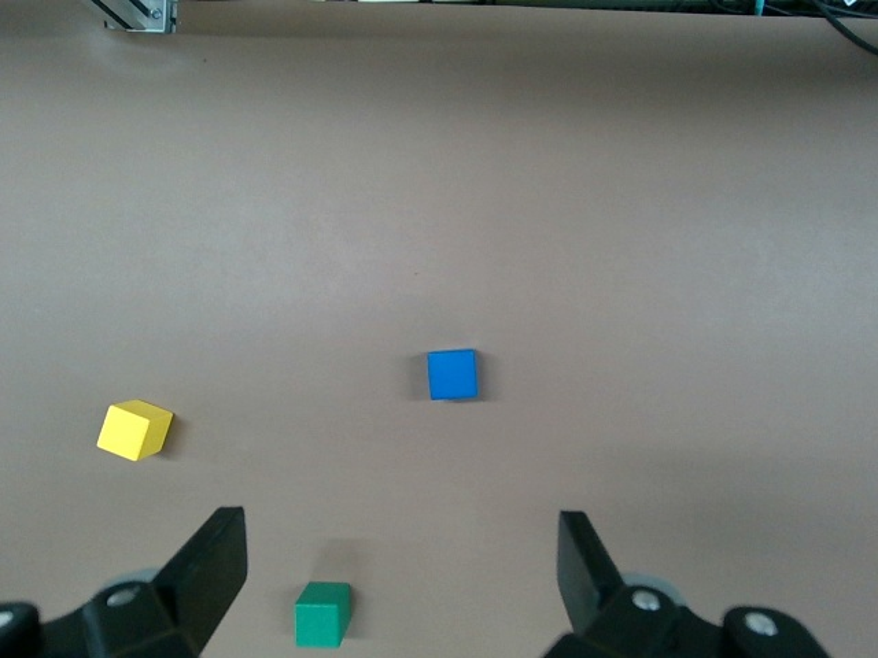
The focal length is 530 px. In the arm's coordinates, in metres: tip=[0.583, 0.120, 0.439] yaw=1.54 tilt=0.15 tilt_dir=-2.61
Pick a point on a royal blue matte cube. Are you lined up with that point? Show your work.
Royal blue matte cube: at (453, 373)
Where the gripper would land: (459, 393)
Error right in the picture: about -0.007 m
Error up in the picture: about 0.021 m
Picture right, in the arm's axes = (cos(yaw), sin(yaw)) = (cos(1.54), sin(1.54)) = (0.031, 1.000)
Picture up, in the arm's axes = (-sin(yaw), cos(yaw)) = (-1.000, 0.031)
Move = error right * picture right + error up * picture up = -0.007 * (0.031, 1.000) + 0.021 * (-1.000, 0.031) = (-0.021, -0.006) m
New position = tip + move = (0.583, 0.120) + (-0.021, -0.006) = (0.562, 0.114) m
Length of the move = sqrt((-0.021)^2 + (-0.006)^2) = 0.022 m
Lined up (within 0.02 m)? 0.022 >= 0.02, so no
